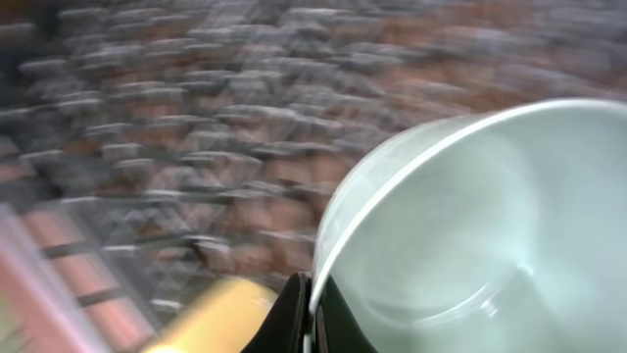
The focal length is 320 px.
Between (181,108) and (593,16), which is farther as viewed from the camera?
(181,108)

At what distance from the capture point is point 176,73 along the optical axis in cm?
31.2

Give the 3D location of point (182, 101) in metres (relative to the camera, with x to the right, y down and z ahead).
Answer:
(-0.128, -0.074, 0.308)

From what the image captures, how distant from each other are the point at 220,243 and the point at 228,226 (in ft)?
0.055

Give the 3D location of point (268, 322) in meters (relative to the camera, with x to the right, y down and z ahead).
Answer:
(-0.009, 0.030, 0.065)

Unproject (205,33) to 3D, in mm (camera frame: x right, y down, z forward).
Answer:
(-106, -140, 308)

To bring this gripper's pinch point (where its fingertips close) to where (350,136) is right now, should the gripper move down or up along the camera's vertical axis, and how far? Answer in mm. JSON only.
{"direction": "up", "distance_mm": 68}

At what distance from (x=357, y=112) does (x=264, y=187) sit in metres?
0.104

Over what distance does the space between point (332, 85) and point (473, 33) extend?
0.396 ft

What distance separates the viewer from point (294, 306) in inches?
2.81

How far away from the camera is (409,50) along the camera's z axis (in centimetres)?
26.6

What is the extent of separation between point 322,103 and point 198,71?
0.130 metres

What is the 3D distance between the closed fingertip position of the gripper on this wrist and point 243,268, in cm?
20.3

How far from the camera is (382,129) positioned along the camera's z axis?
0.265 meters

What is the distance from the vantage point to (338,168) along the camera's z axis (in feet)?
0.894

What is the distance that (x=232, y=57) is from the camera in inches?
11.78

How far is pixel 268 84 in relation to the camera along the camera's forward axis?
11.39 inches

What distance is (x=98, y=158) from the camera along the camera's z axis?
0.322 metres

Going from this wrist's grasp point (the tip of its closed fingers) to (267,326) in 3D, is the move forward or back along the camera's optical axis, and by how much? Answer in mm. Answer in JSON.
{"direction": "back", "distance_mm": 32}

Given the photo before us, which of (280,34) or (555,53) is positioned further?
(280,34)

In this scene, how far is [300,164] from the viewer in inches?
10.93

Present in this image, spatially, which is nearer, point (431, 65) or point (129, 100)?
point (431, 65)

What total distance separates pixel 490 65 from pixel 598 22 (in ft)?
0.245

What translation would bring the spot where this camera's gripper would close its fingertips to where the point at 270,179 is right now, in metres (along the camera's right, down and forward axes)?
(-0.037, -0.031, 0.186)
